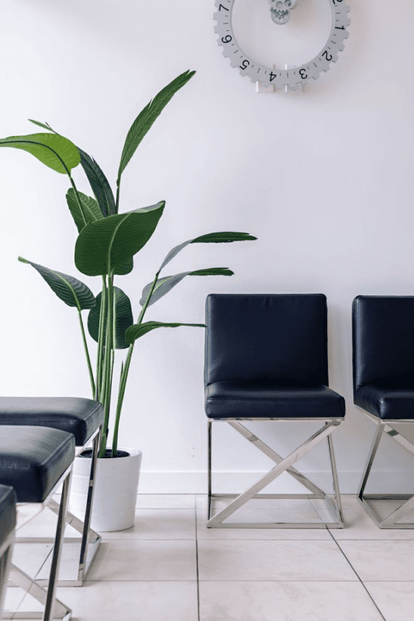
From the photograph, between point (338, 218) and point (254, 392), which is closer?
point (254, 392)

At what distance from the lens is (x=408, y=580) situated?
1925 millimetres

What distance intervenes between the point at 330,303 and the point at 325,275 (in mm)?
125

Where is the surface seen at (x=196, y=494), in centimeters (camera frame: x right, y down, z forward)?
(-5, 80, 284)

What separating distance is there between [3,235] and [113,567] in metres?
1.51

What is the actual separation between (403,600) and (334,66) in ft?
7.07

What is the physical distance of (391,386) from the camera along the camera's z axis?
2.62 m

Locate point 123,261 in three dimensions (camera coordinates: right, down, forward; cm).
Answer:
(-28, -16, 214)

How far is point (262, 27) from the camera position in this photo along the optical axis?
284cm

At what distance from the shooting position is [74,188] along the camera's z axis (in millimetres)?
2268

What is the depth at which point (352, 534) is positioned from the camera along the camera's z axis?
2336 mm

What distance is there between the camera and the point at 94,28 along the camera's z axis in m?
2.82

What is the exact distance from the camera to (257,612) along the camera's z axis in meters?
1.71

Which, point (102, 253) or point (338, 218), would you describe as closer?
point (102, 253)

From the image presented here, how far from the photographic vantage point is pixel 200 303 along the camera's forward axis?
113 inches

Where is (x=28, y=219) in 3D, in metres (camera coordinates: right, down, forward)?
(-0.78, -0.40, 2.83)

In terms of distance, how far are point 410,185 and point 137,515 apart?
6.01 ft

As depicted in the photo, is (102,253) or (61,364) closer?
(102,253)

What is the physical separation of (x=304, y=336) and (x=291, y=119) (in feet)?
3.16

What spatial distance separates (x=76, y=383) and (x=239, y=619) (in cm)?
142

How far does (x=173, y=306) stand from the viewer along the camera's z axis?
2867 mm
